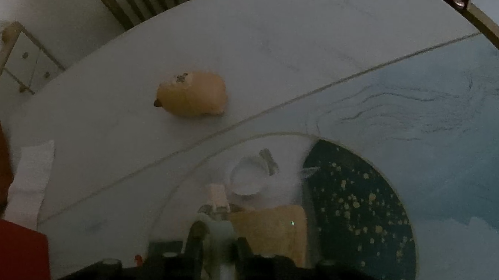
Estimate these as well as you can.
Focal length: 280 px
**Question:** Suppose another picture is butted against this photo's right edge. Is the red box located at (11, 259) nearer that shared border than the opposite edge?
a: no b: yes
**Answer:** a

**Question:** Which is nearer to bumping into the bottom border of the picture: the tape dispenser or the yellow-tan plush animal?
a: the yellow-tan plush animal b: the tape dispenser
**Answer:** b

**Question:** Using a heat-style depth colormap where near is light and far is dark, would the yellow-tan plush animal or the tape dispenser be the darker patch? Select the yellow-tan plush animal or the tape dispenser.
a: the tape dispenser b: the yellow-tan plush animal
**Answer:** b

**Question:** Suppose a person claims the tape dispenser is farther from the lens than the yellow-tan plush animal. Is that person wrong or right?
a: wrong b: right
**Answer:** a

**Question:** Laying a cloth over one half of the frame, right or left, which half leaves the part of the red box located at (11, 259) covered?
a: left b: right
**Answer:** a

